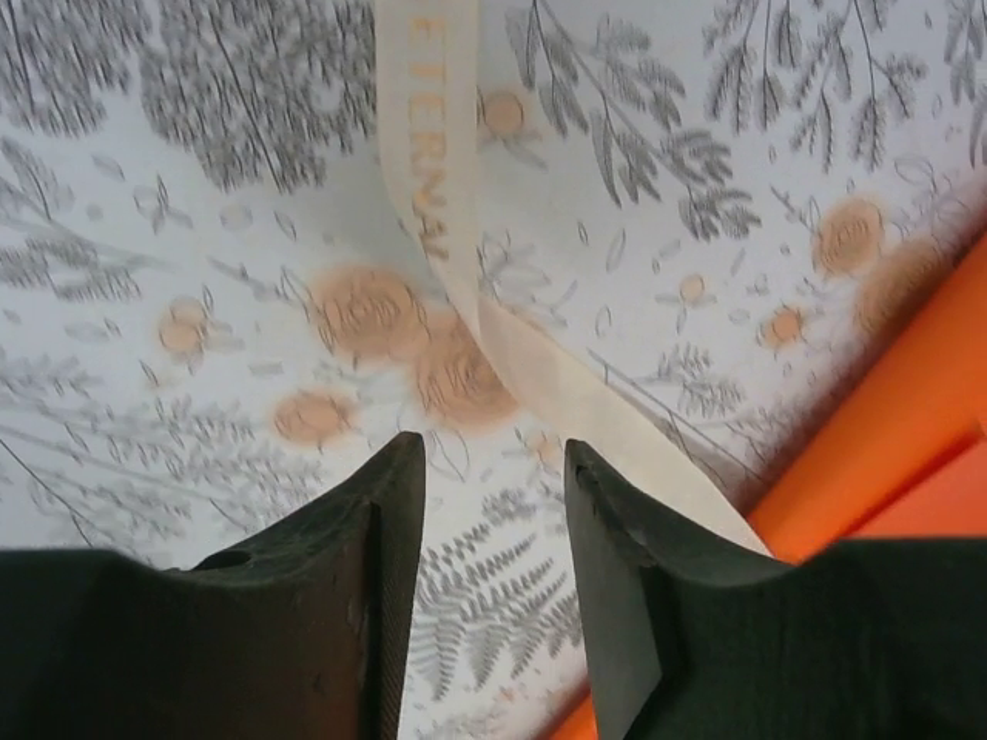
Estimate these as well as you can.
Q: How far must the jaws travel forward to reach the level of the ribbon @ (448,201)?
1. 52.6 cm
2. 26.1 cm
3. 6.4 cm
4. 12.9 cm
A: 3
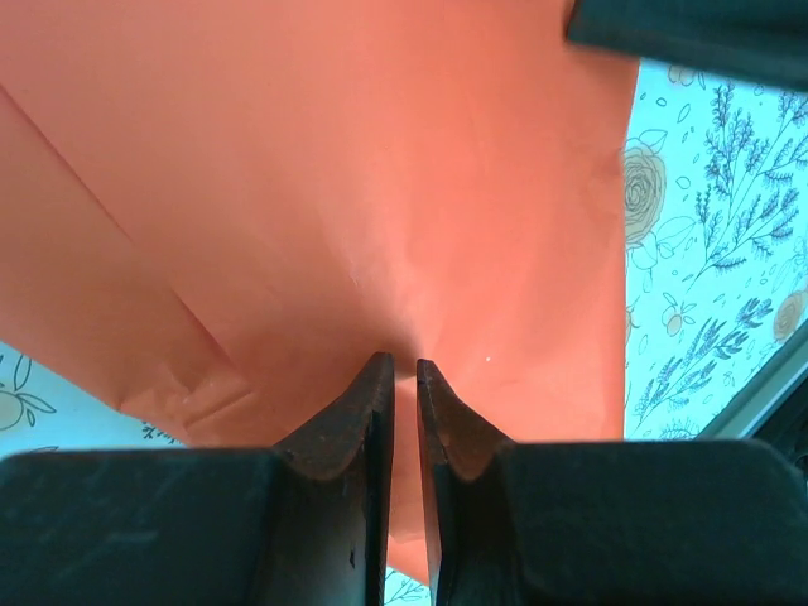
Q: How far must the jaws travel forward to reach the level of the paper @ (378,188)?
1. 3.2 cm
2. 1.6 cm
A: 1
